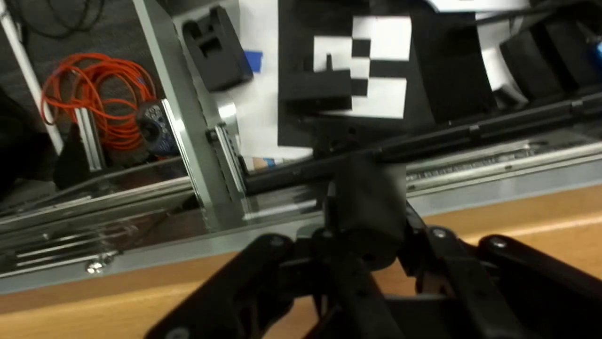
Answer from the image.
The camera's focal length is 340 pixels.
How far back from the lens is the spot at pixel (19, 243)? Maybe 43 cm.
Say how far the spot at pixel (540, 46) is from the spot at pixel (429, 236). Straight line: 33 cm.
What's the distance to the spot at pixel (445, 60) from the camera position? Approximately 37 cm.
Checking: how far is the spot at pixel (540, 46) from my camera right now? I'd estimate 35 cm.
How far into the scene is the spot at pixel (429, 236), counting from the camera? Its depth is about 13 cm.
